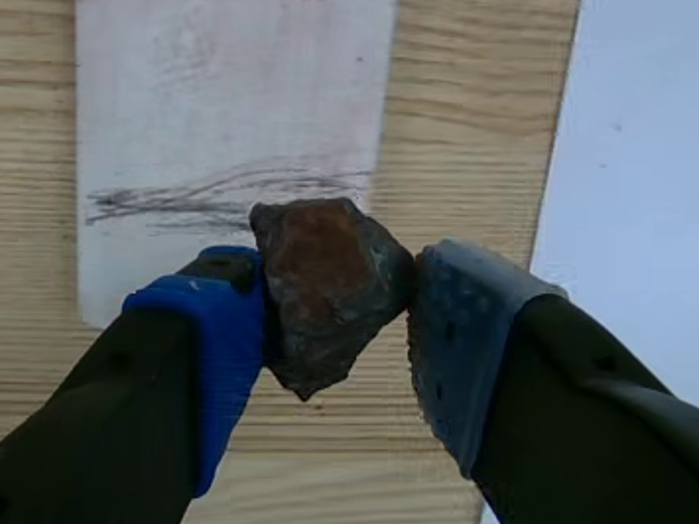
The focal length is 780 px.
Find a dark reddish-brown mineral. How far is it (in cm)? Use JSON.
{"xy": [337, 272], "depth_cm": 12.4}
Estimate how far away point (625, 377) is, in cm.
9.6
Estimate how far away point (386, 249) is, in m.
0.126
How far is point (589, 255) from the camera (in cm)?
19.2
